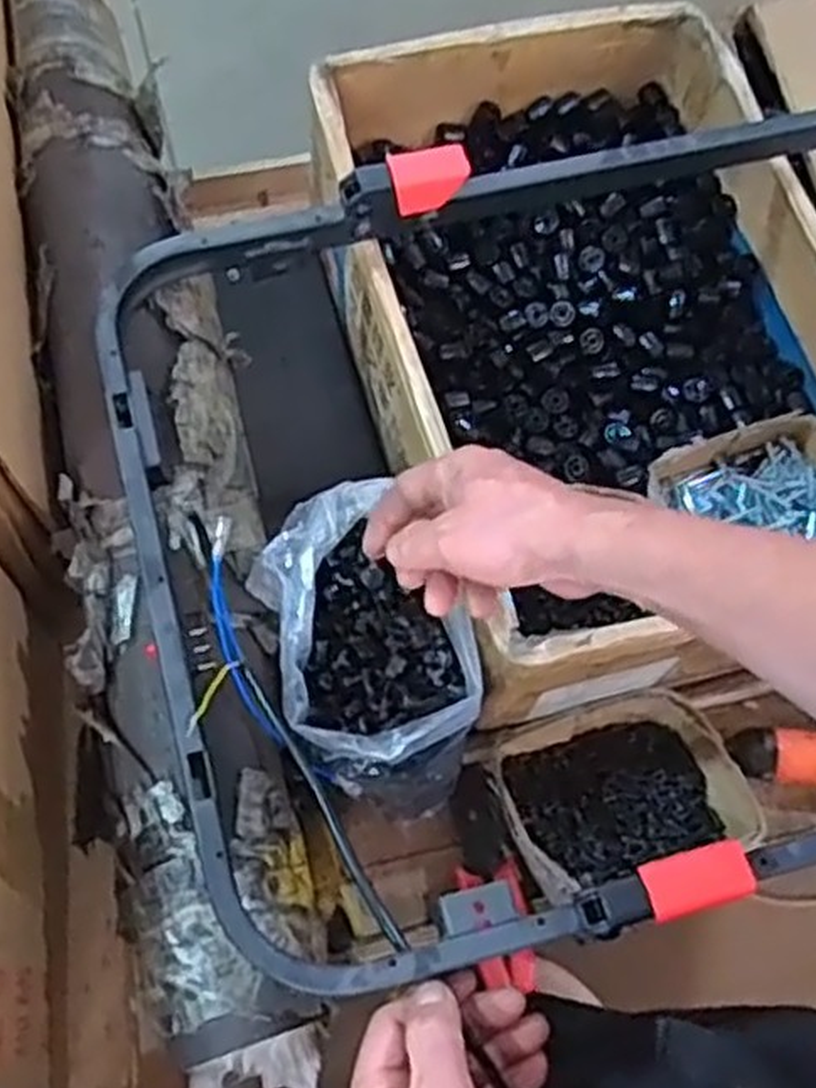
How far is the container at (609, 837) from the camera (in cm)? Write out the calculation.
Edges: (510, 829), (736, 764)
Actual size ~ 17.2 cm
Apparent size = sqrt((736 - 510)**2 + (829 - 764)**2) = 235 px
Focal length ~ 1050 px
Depth = focal length * actual size / apparent size = 1050 * 17.2 / 235 = 76.9 cm
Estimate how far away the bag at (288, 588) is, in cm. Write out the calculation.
Edges: (331, 488), (422, 813)
Actual size ~ 22.7 cm
Apparent size = sqrt((422 - 331)**2 + (813 - 488)**2) = 337 px
Depth = focal length * actual size / apparent size = 1050 * 22.7 / 337 = 70.7 cm
